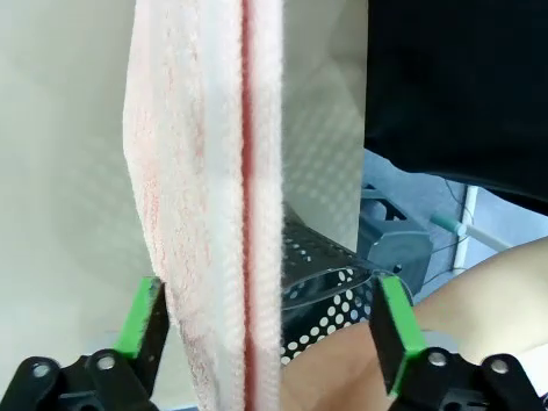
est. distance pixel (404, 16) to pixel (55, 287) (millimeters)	573
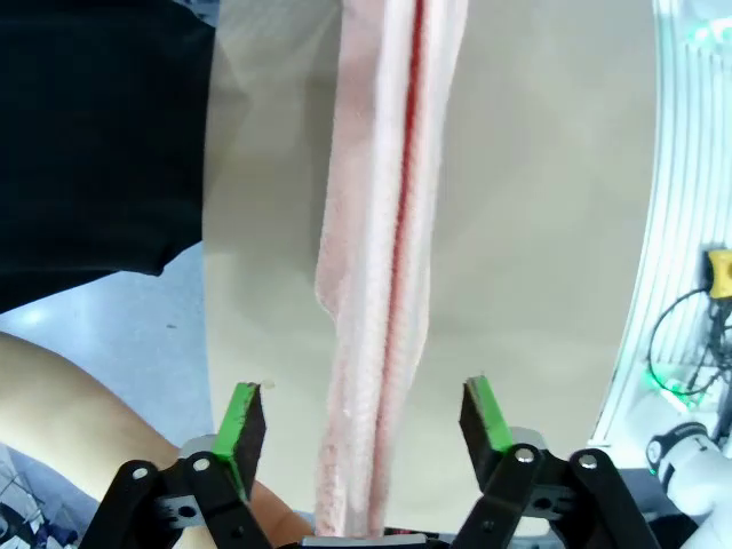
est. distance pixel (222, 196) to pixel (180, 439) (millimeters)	1710
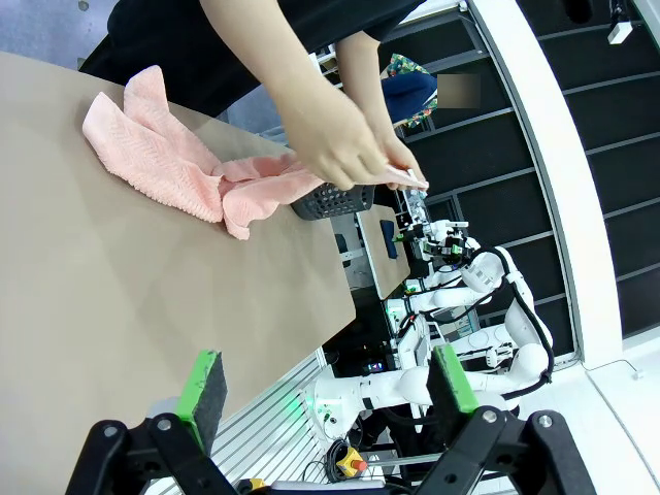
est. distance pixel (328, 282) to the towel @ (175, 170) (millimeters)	640
